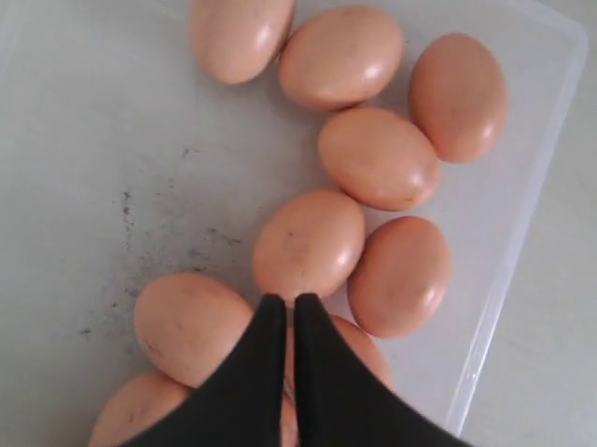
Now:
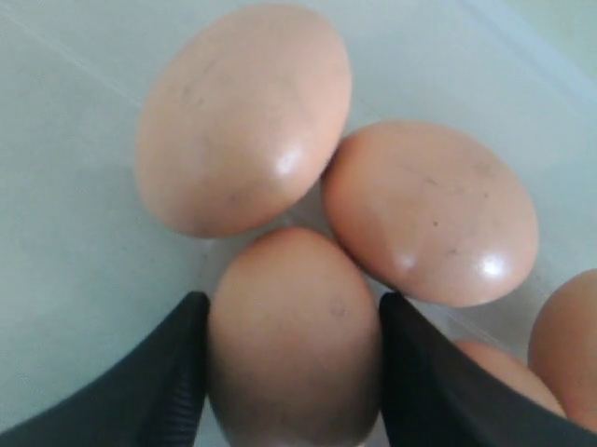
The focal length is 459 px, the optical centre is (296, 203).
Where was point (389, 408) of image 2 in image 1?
on the gripper
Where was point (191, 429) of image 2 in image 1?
on the gripper
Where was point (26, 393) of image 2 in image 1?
[135, 143]
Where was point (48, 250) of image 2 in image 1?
[124, 68]
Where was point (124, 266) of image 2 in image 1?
[166, 70]
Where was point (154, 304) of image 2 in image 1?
[188, 88]
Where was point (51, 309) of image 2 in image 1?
[135, 98]
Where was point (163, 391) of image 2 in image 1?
on the gripper
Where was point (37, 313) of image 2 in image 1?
[129, 101]
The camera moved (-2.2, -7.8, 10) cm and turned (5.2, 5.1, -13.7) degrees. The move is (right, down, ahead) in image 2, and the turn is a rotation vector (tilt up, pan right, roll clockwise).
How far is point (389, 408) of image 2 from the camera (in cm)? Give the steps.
Same point in image 1: it moves with the camera, so can't triangulate
Depth by eye ≈ 10.7 cm
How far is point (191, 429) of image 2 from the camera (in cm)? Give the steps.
Same point in image 1: it moves with the camera, so can't triangulate
Depth by eye ≈ 10.1 cm
